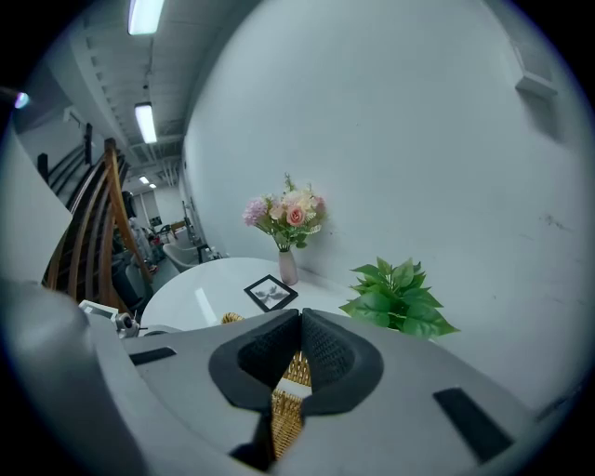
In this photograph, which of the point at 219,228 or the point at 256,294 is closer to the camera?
the point at 256,294

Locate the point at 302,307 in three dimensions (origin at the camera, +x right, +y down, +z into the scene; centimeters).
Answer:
(0.9, 20.6, 39.7)

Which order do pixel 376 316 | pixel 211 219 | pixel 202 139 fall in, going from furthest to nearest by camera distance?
pixel 211 219, pixel 202 139, pixel 376 316

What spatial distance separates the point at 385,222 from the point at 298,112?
399 millimetres

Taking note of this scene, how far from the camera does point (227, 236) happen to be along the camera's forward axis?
1.15 m

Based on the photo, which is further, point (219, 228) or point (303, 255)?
point (219, 228)

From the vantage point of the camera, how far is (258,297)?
0.43m

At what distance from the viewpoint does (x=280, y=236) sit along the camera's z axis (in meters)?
0.40

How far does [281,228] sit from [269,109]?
1.484 ft

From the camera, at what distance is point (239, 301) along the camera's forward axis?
0.43 m

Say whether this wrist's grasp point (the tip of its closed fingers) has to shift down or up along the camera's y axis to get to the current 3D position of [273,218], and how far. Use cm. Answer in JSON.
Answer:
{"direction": "up", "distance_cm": 10.4}

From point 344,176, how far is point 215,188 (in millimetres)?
1114

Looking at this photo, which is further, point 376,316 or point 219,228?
point 219,228

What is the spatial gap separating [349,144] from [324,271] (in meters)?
0.40

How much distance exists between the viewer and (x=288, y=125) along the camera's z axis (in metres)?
0.38

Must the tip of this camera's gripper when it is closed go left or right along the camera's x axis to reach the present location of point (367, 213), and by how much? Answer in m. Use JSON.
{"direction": "right", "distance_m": 0.174}

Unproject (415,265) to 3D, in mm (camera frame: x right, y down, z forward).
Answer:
(250, 58, 252)

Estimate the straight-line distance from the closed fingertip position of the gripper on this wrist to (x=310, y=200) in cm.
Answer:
27.0

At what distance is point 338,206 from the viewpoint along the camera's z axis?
369 millimetres

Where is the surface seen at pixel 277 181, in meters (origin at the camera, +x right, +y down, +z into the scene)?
(-0.081, -0.211, 0.495)

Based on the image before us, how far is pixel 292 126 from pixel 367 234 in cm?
39.2

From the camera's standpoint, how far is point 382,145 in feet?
0.80

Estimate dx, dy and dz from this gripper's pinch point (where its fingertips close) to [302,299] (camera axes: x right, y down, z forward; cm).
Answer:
(1.7, 14.0, 31.7)

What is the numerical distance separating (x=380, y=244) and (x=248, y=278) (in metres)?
0.49

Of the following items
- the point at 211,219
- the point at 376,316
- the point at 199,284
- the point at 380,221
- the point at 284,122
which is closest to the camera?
the point at 376,316

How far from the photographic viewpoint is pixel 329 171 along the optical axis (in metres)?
0.35

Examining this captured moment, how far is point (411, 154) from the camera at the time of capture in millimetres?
214
